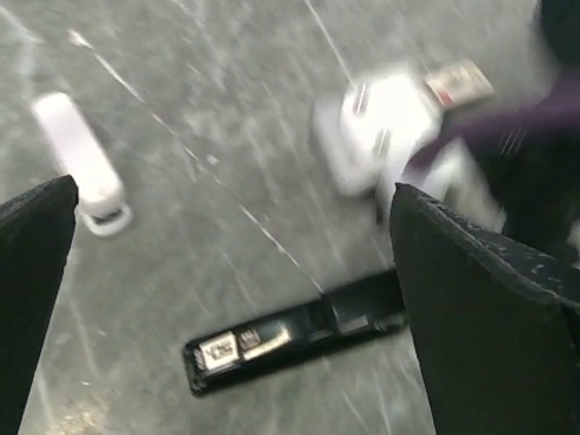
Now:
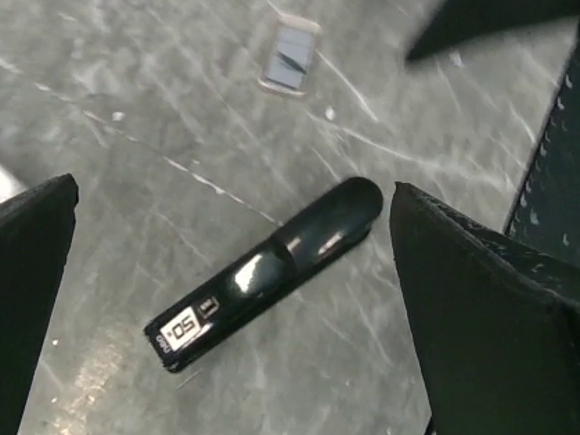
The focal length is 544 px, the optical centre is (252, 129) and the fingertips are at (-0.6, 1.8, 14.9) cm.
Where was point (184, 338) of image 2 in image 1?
[220, 361]
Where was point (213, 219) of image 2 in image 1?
[269, 271]
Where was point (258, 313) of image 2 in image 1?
[285, 366]
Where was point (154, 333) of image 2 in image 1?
[195, 348]
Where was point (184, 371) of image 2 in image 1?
[205, 399]
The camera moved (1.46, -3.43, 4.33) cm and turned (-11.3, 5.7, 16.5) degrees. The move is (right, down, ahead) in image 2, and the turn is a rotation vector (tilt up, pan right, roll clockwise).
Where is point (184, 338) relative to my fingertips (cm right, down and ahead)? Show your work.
Same point in image 1: (220, 361)
Lens distortion: small
Corrected for the turn = (220, 361) rotated by (11.3, -5.7, -16.5) degrees = (218, 252)
Disparity in y = 252 - 338 = -86 px
Pixels from centre = 252 - 129 = 123 px
Depth = (focal length * move down - pixels from centre * move ahead) / disparity = (544 * (-3.43) - 123 * 4.33) / (-86) = (-1865.92 - 532.59) / (-86) = -2398.51 / (-86) = 27.9 cm
Right of the camera = (x - centre x) * depth / focal length = (184 - 252) * 27.9 / 544 = -3.5 cm
Down from the camera = (y - centre y) * depth / focal length = (338 - 129) * 27.9 / 544 = 10.7 cm
Offset = (right, down, depth) - fingertips = (-3.5, 10.7, 27.9) - (-0.6, 1.8, 14.9) = (-2.9, 8.9, 13.0) cm
Would closing now pinch that exact spot? no
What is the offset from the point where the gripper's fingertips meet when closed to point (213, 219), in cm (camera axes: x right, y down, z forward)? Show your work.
Same point in image 1: (269, 271)
Lens distortion: small
Corrected for the turn = (269, 271) rotated by (11.3, -5.7, -16.5) degrees = (239, 159)
Disparity in y = 159 - 219 = -60 px
Pixels from centre = 159 - 129 = 30 px
Depth = (focal length * move down - pixels from centre * move ahead) / disparity = (544 * (-3.43) - 30 * 4.33) / (-60) = (-1865.92 - 129.9) / (-60) = -1995.82 / (-60) = 33.3 cm
Right of the camera = (x - centre x) * depth / focal length = (213 - 252) * 33.3 / 544 = -2.4 cm
Down from the camera = (y - centre y) * depth / focal length = (219 - 129) * 33.3 / 544 = 5.5 cm
Offset = (right, down, depth) - fingertips = (-2.4, 5.5, 33.3) - (-0.6, 1.8, 14.9) = (-1.8, 3.7, 18.4) cm
Would closing now pinch that exact spot? no
